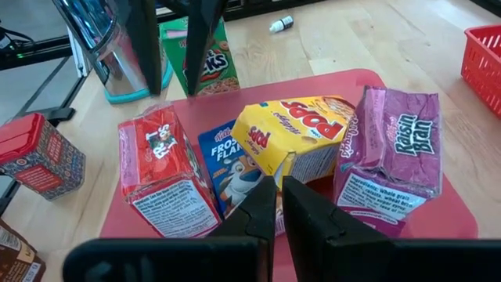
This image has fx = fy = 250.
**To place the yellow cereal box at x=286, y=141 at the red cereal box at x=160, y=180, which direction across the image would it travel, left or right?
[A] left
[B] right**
[A] left

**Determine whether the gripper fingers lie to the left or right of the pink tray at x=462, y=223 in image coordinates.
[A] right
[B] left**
[B] left

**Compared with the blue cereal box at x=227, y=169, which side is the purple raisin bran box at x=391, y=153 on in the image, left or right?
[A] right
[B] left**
[A] right

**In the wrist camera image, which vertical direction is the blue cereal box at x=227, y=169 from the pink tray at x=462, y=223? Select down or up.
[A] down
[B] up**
[B] up

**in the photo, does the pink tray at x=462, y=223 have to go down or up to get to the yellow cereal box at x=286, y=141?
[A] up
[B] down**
[A] up

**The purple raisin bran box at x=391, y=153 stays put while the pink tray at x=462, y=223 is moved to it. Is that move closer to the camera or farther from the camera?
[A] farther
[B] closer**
[B] closer

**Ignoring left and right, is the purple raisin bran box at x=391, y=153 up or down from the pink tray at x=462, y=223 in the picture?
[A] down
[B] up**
[B] up

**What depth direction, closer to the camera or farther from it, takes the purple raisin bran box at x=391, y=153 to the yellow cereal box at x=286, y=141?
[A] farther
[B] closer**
[A] farther

